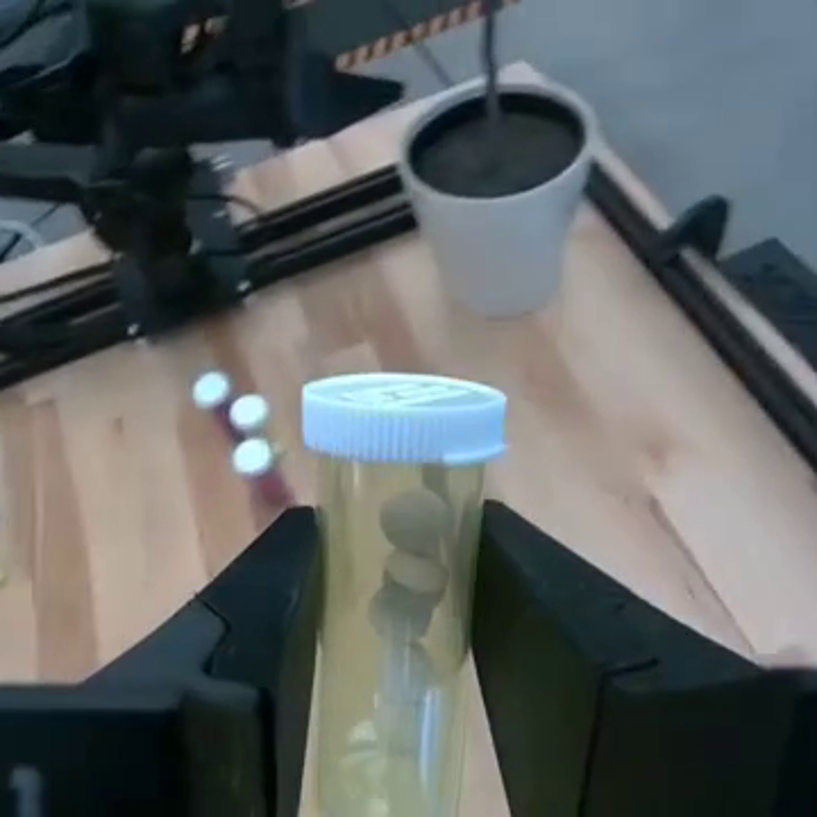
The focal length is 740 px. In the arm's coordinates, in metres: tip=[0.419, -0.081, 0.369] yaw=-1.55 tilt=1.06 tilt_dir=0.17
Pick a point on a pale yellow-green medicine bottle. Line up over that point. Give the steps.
Pale yellow-green medicine bottle: pixel (402, 430)
Going straight down, the gripper lands at: (380, 536)
Offset right in the picture ≈ 0.007 m
Offset up in the picture ≈ 0.001 m
Picture right, in the arm's axes = (cos(yaw), sin(yaw)) = (cos(-1.55), sin(-1.55)) = (0.021, -1.000)
Picture up, in the arm's axes = (-sin(yaw), cos(yaw)) = (1.000, 0.021)
Move = offset right · picture right + offset up · picture up = 0.007 · (0.021, -1.000) + 0.001 · (1.000, 0.021) = (0.001, -0.007) m
Goal = tip + move = (0.419, -0.081) + (0.001, -0.007) = (0.420, -0.088) m
Distance to move = √(0.001² + (-0.007)²) = 0.007 m
Lined up already (within 0.02 m)? 0.007 < 0.02, so yes
